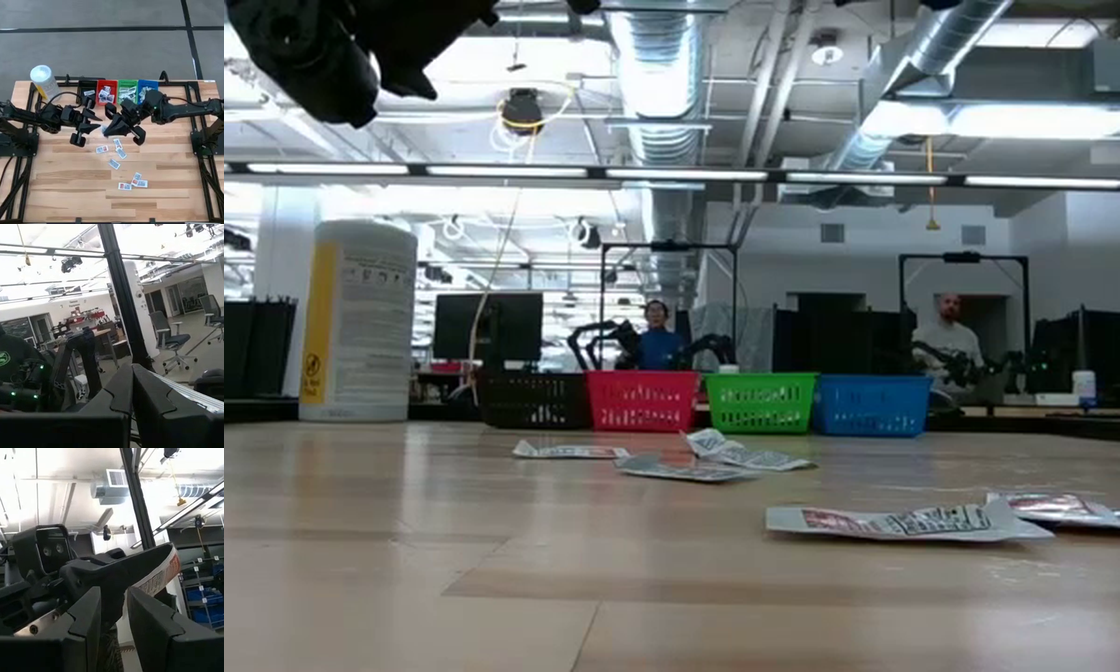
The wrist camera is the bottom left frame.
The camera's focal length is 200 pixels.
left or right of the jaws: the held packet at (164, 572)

Looks like right.

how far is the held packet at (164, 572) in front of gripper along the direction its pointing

Close to 2.8 centimeters.

